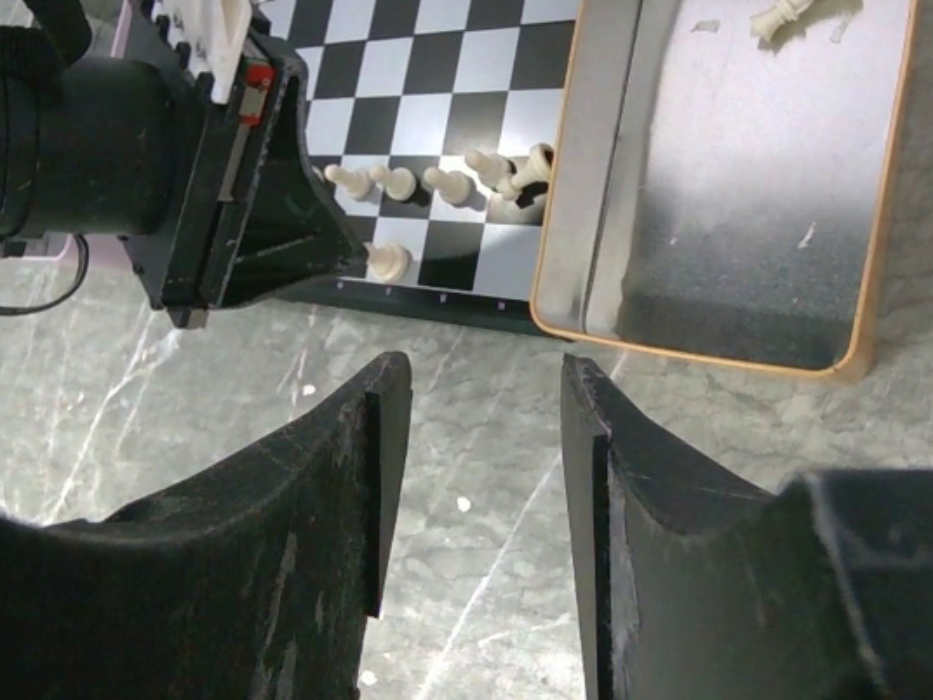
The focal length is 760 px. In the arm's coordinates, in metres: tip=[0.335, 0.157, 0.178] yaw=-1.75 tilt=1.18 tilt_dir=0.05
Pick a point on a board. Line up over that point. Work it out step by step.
Board: pixel (425, 30)
Going straight down, the gripper lands at: (714, 421)
Offset right in the image ≈ -0.128 m
Offset up in the image ≈ 0.198 m
Image right, in the arm's axes = (cos(yaw), sin(yaw)) = (cos(-1.75), sin(-1.75)) = (-0.178, -0.984)
Image up, in the arm's axes = (-sin(yaw), cos(yaw)) = (0.984, -0.178)
Move = offset right · image right + offset up · image up = -0.128 · (-0.178, -0.984) + 0.198 · (0.984, -0.178) = (0.218, 0.091) m
Target = tip + move = (0.335, 0.157) + (0.218, 0.091) = (0.553, 0.248) m
Distance to move = √(0.218² + 0.091²) = 0.236 m
Lined up before the move (within 0.02 m)? 0.236 ≥ 0.02, so no
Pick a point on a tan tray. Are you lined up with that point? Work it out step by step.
Tan tray: pixel (718, 211)
Going straight down, the gripper lands at: (714, 421)
Offset right in the image ≈ 0.008 m
Offset up in the image ≈ 0.084 m
Image right, in the arm's axes = (cos(yaw), sin(yaw)) = (cos(-1.75), sin(-1.75)) = (-0.178, -0.984)
Image up, in the arm's axes = (-sin(yaw), cos(yaw)) = (0.984, -0.178)
Move = offset right · image right + offset up · image up = 0.008 · (-0.178, -0.984) + 0.084 · (0.984, -0.178) = (0.081, -0.023) m
Target = tip + move = (0.335, 0.157) + (0.081, -0.023) = (0.416, 0.134) m
Distance to move = √(0.081² + (-0.023)²) = 0.084 m
Lined up (within 0.02 m)? 0.084 ≥ 0.02, so no
